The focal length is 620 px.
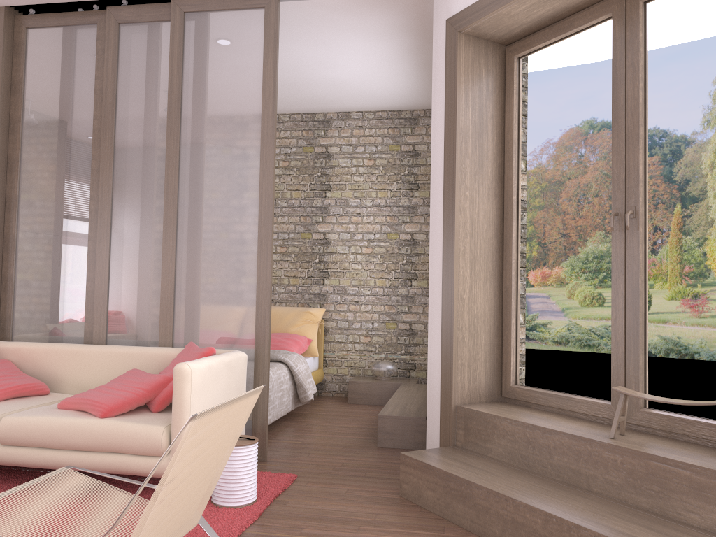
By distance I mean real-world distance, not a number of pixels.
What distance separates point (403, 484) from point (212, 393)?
3.88 ft

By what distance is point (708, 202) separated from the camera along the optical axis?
282 centimetres

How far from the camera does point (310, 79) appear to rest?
608cm

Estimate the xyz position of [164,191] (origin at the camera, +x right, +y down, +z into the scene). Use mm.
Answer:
(-1363, -545, 4373)

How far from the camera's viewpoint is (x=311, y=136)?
7168 mm

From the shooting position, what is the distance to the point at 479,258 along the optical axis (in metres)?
3.85

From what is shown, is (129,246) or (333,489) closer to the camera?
(333,489)

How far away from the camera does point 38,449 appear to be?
332cm

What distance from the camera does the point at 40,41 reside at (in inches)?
186

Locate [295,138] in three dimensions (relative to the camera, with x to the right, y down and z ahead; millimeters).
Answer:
(-727, -1515, 7202)

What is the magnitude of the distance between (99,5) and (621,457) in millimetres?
4635

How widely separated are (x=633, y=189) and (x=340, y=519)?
223 cm

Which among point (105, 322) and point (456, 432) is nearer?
point (456, 432)

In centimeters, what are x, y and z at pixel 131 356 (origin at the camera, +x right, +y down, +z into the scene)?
(-149, 58, 409)

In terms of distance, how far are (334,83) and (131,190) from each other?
2.55m

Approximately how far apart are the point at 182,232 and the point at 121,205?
550 millimetres

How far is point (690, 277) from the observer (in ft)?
9.45

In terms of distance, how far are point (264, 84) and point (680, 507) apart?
346 cm

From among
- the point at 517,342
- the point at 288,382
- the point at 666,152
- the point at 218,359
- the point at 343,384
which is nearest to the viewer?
the point at 666,152

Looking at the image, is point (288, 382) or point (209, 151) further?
point (288, 382)

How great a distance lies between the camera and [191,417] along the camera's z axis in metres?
1.80

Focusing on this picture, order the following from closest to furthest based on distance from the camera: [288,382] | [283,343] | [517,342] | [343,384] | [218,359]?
[218,359] → [517,342] → [288,382] → [283,343] → [343,384]

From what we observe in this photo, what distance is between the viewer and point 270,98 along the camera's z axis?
14.0 ft
